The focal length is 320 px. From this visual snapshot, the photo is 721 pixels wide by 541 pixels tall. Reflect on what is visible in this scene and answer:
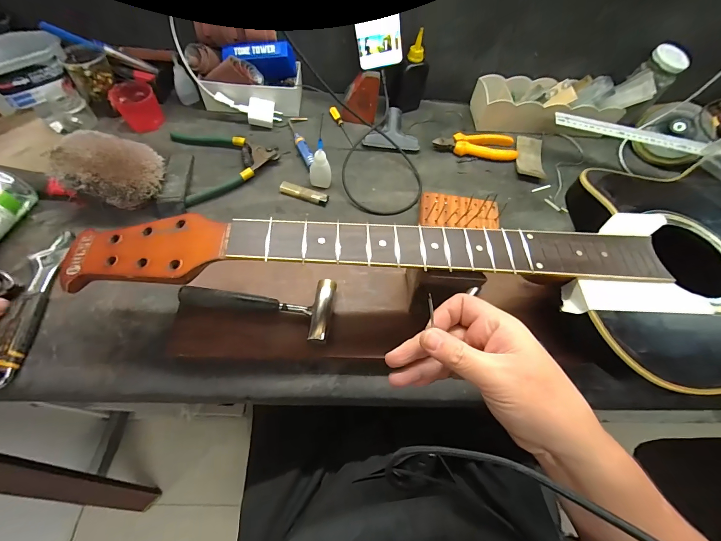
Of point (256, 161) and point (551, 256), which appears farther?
point (256, 161)

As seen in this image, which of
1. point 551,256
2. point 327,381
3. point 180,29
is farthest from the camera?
point 180,29

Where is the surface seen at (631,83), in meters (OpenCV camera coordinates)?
(0.510, -0.352, 0.599)

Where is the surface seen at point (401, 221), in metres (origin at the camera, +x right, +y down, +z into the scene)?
(0.066, -0.078, 0.513)

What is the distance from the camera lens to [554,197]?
0.57m

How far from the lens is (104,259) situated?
31.7cm

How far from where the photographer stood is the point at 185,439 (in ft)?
3.39

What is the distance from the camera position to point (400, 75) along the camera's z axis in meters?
0.60

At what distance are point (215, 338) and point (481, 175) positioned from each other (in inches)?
20.07

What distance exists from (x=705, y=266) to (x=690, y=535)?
0.29 meters

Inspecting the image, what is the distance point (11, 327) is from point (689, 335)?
745 mm

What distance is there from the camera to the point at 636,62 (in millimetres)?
629

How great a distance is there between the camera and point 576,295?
34.0cm

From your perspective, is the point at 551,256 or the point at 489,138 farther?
the point at 489,138

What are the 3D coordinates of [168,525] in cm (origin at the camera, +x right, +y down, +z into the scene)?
(-56.5, 75.0, 93.8)

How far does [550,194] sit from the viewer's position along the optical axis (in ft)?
1.87

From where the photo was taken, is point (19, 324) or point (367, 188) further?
point (367, 188)

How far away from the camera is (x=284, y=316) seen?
376mm

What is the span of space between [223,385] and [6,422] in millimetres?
857

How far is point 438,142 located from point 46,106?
0.67m

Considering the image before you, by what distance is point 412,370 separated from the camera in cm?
28.7

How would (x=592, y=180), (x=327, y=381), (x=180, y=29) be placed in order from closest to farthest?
(x=327, y=381)
(x=592, y=180)
(x=180, y=29)

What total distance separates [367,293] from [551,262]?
21.1 centimetres
